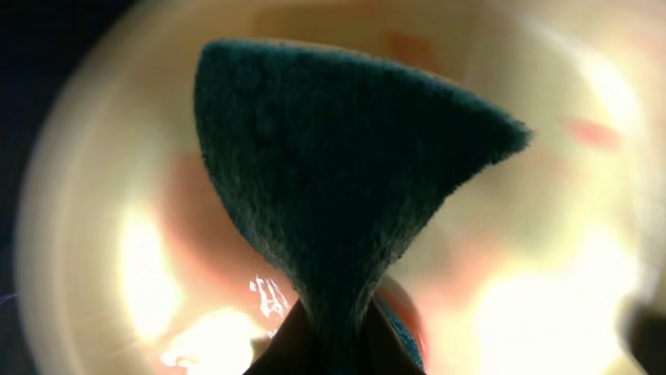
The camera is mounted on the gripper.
Depth to the spot at (642, 209), please. I need it in centimeters. Format: JSON
Answer:
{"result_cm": 10.8}
The green sponge located at (333, 168) — depth in centimeters? Format: JSON
Answer:
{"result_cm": 6.7}
From where this photo was taken, how far away is the spot at (446, 32) in centimeters? Format: JSON
Answer:
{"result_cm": 9.1}
Checking: how far is the spot at (636, 175) from my camera right now in centimeters? Format: JSON
Answer:
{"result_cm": 10.4}
I need to know which of the spot at (244, 167) and the spot at (180, 218) is farther from the camera. Format: JSON
Answer:
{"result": "spot at (180, 218)"}
What depth would a depth sensor at the camera report for the spot at (362, 65) in centimeters? Format: JSON
Answer:
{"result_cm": 6.4}
From the camera, how far is the spot at (405, 231) in centimeters? Format: JSON
Answer:
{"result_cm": 7.3}
